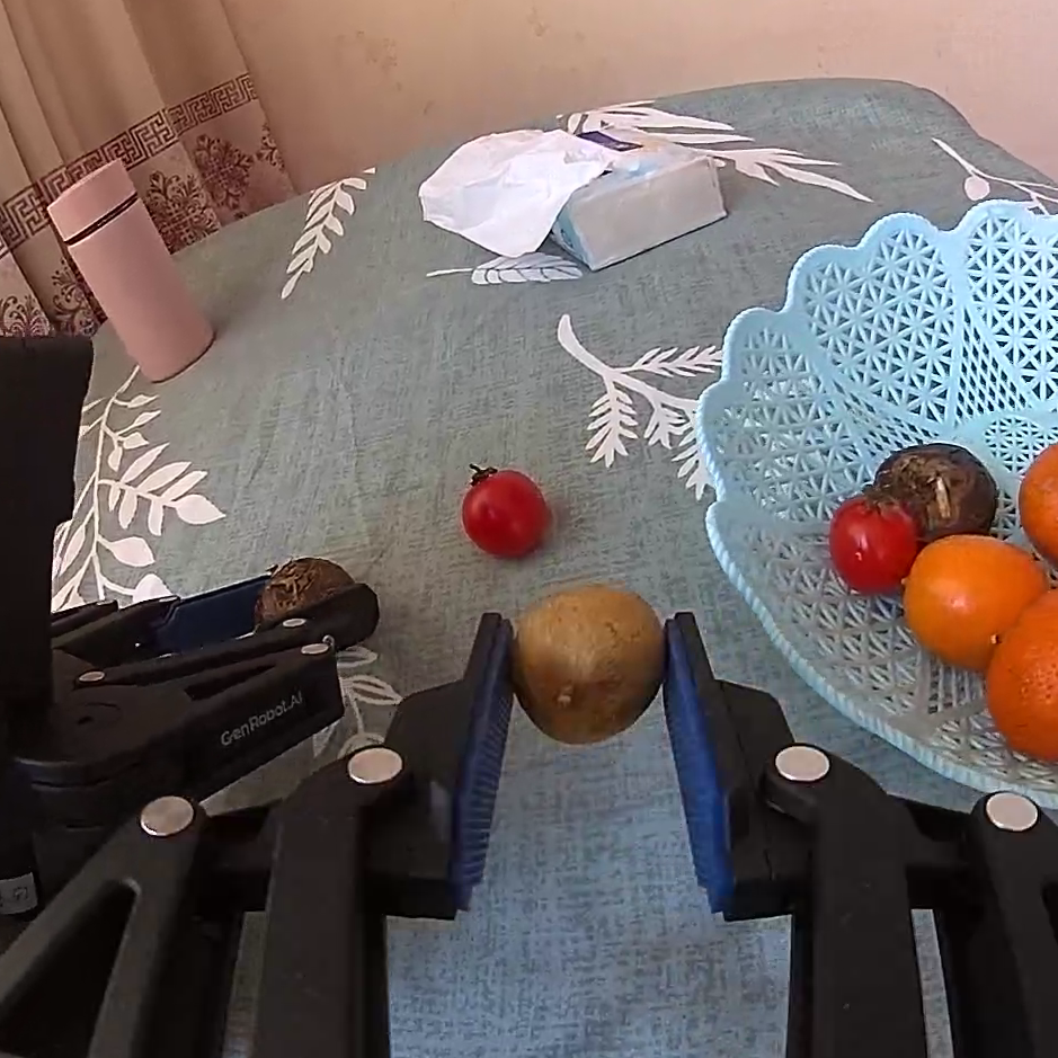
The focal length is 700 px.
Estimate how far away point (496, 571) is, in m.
0.239
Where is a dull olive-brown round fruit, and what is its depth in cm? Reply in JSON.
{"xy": [587, 663], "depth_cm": 10.7}
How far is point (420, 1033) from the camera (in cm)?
12.4
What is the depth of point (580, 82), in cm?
100.4
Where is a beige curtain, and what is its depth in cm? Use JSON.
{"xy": [61, 63], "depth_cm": 54.1}
